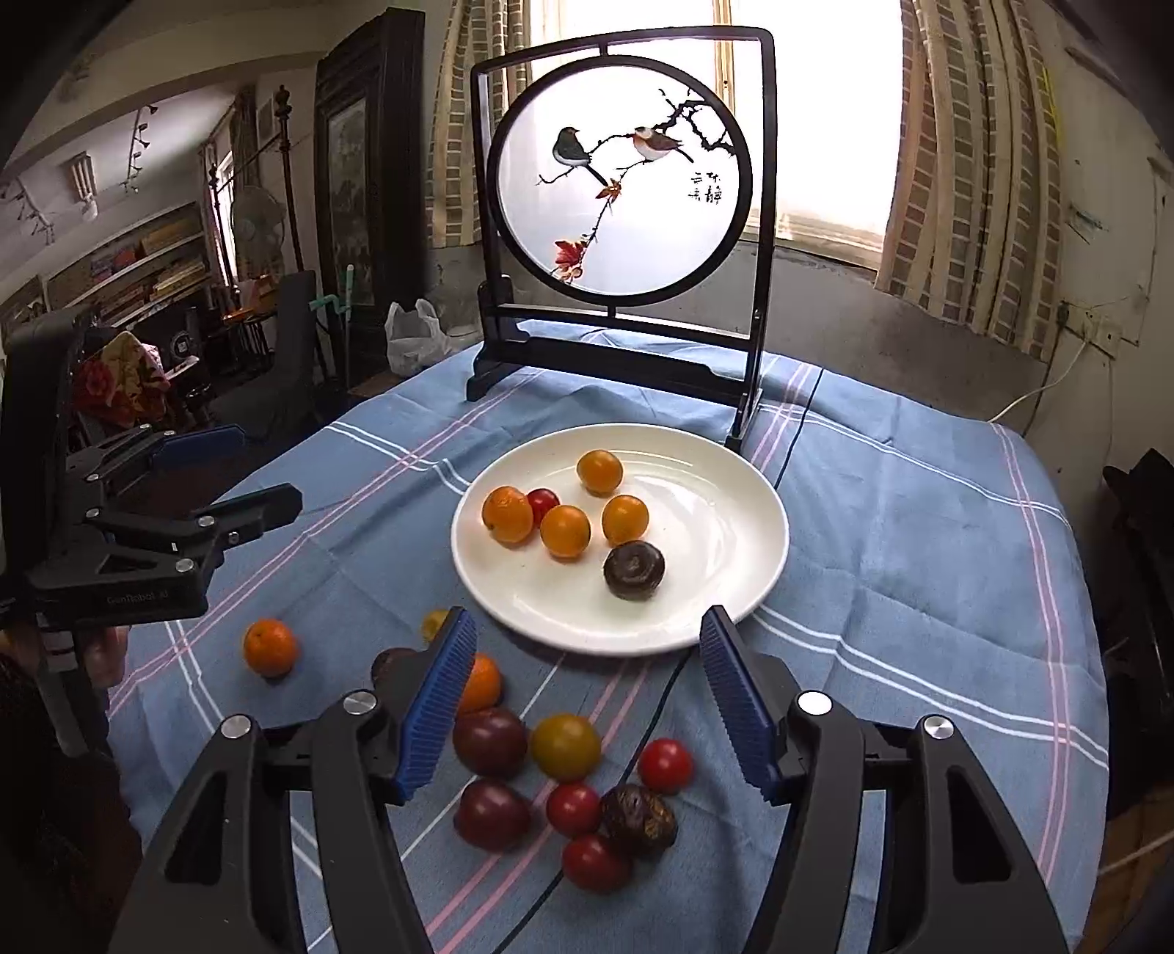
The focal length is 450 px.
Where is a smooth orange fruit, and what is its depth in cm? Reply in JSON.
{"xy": [507, 514], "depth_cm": 33.5}
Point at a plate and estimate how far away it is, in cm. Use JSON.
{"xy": [719, 528], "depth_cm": 35.6}
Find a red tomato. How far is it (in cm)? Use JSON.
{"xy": [666, 763], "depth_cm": 20.2}
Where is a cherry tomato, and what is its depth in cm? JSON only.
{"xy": [593, 862], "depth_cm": 16.0}
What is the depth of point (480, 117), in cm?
38.5
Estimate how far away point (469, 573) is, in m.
0.298
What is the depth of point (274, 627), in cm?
25.8
